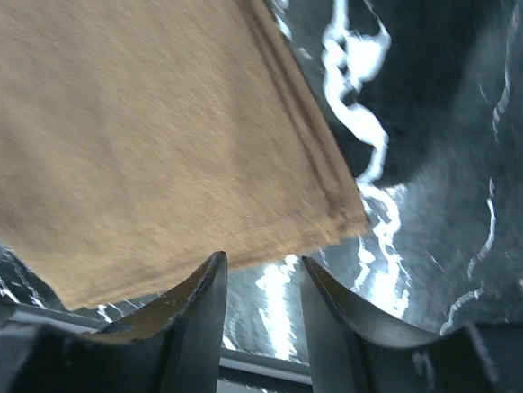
the olive-brown soft cloth napkin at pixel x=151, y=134 along-axis offset from the gripper tips:
7.1 centimetres
the olive-brown soft cloth napkin offset left or right of the fingertips:
left 5.7 centimetres
